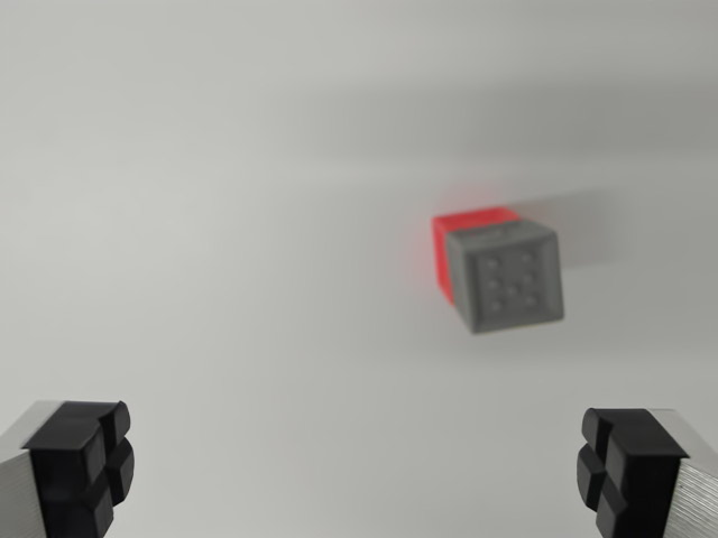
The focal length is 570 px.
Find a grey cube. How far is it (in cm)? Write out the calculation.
Pixel: (505, 266)
Edges: (452, 283), (559, 267)
Size in pixels = √((559 − 452)² + (283 − 267)²) = 108 px
Physical size ≈ 6.4 cm
Depth = focal length × physical size ÷ size in pixels = 570 × 6.4 ÷ 108 = 33.8 cm
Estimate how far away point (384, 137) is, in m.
0.410
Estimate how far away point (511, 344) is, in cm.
44.8
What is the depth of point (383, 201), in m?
0.420
